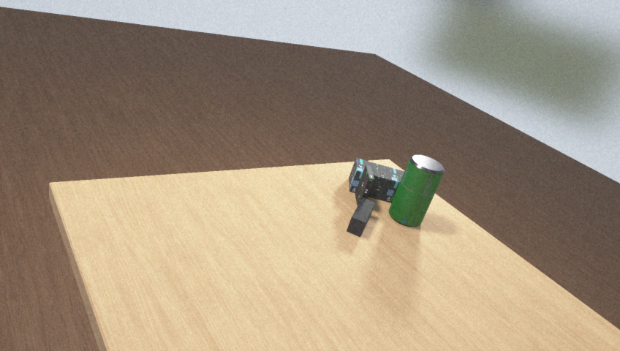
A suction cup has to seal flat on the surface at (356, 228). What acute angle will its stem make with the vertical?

approx. 90°

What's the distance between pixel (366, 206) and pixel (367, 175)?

approx. 7 cm

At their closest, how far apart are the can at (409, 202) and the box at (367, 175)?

approx. 5 cm

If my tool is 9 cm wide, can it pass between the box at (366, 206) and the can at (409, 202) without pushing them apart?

nope

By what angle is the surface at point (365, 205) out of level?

approx. 0°

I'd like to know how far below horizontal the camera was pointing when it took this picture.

approx. 26°

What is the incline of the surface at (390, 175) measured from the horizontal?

approx. 1°

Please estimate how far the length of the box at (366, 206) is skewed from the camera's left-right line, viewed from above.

approx. 71°

